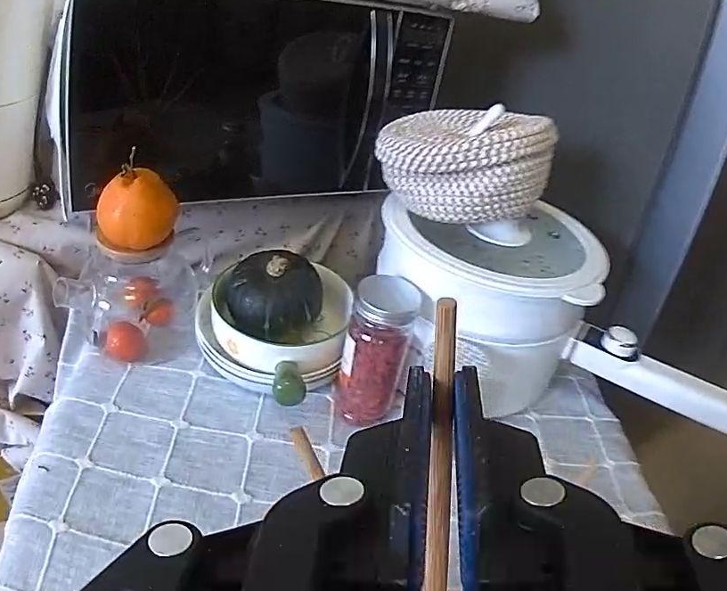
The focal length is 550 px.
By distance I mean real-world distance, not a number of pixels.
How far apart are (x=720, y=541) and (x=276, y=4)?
0.583 metres

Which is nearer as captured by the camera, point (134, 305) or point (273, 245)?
point (134, 305)

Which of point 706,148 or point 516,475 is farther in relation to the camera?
point 706,148

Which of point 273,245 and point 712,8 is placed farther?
point 273,245

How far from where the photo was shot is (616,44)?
599mm

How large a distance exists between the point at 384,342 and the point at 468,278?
9.1 cm

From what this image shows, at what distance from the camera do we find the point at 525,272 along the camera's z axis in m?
0.484

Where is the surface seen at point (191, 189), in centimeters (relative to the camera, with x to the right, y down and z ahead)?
(-19.8, -11.6, 59.4)

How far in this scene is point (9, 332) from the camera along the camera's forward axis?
0.564 metres

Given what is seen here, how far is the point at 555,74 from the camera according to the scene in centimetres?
69.9

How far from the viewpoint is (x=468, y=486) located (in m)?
0.085

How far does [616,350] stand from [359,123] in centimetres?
39.4

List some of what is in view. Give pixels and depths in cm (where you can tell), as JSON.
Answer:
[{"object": "table", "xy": [161, 470], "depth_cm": 44.6}, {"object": "wooden chopstick", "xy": [440, 470]}]

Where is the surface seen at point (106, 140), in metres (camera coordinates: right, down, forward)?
(-0.273, -0.153, 0.513)

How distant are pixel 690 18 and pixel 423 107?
355 millimetres

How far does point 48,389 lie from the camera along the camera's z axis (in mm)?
610

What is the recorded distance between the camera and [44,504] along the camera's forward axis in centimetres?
38.3

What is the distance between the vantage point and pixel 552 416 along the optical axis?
0.574m
